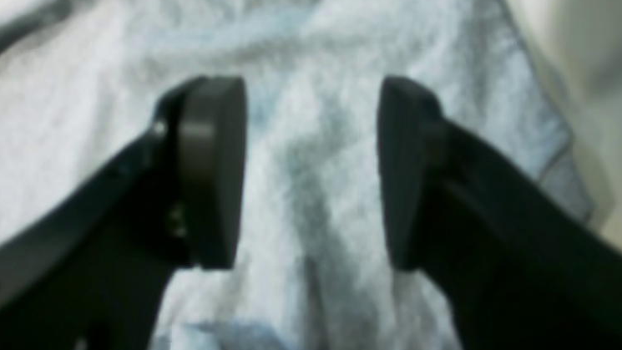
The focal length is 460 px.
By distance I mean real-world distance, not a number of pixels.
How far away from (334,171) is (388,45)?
2.50 inches

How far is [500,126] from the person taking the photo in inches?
7.42

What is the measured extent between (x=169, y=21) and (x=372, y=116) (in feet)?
0.43

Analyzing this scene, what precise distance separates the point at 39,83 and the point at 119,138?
0.258 feet

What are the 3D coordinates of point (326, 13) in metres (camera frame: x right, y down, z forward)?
(0.008, -0.079, 0.219)

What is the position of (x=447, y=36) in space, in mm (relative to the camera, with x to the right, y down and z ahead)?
(60, -61, 197)

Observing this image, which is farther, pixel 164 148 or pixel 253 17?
pixel 253 17

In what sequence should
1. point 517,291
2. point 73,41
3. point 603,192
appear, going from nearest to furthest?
point 517,291 → point 603,192 → point 73,41

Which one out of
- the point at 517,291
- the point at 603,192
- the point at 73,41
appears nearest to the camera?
the point at 517,291

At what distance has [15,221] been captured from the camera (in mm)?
286

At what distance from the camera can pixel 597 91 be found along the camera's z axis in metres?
0.18

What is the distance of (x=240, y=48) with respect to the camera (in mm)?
236

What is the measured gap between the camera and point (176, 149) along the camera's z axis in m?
0.09

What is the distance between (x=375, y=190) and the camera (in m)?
0.21

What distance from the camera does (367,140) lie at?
8.22 inches

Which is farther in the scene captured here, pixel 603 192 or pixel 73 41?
pixel 73 41

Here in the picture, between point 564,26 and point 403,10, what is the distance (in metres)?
0.07

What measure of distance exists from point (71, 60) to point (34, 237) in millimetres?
250

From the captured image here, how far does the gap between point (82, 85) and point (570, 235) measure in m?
0.28

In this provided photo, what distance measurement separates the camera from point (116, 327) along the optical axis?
77mm

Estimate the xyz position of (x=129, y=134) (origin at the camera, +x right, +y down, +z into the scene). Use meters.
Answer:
(-0.103, -0.024, 0.257)

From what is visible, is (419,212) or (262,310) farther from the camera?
(262,310)

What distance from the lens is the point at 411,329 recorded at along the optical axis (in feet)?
0.65
